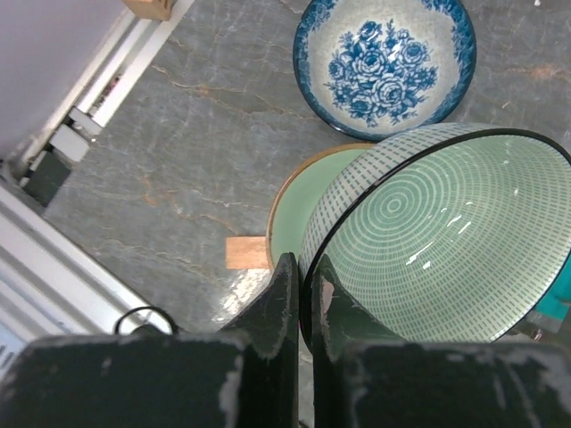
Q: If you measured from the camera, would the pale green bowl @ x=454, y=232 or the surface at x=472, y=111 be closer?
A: the pale green bowl @ x=454, y=232
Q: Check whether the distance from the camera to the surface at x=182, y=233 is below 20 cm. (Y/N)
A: N
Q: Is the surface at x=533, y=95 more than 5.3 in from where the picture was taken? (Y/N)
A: Y
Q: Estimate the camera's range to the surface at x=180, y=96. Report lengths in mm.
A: Somewhere near 326 mm.
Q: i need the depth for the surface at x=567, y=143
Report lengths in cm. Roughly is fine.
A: I'd estimate 28 cm.
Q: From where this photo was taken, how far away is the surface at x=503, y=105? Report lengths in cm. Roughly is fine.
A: Roughly 29 cm.
